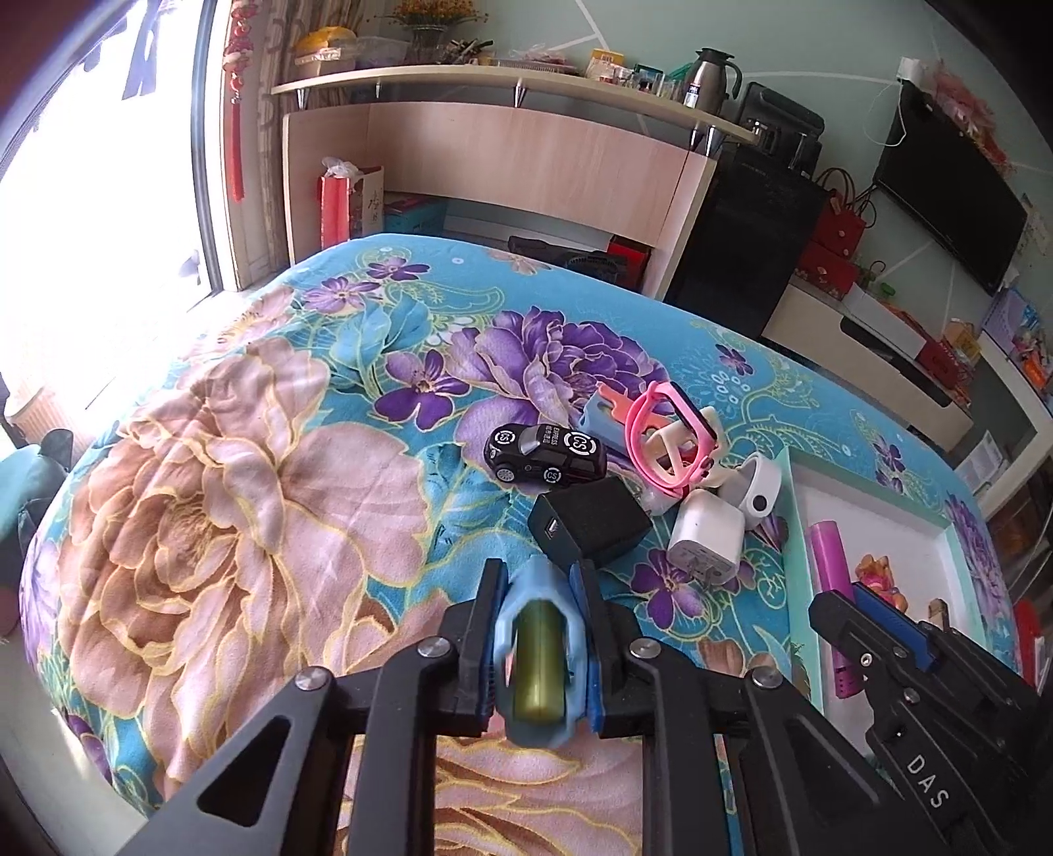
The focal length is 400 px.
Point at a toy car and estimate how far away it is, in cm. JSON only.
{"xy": [539, 453], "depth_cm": 22.7}
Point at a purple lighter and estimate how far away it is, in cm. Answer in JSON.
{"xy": [824, 533], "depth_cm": 14.2}
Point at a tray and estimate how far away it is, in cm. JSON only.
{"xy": [879, 521], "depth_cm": 28.1}
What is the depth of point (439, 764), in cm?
13.3
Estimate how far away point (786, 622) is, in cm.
20.6
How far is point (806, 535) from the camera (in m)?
0.254
